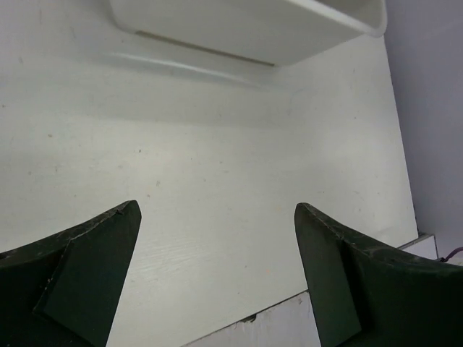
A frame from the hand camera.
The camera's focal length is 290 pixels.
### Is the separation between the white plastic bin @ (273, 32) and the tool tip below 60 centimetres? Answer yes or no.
Yes.

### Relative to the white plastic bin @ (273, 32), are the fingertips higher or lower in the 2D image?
Lower.

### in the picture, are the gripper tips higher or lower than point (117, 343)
Higher.

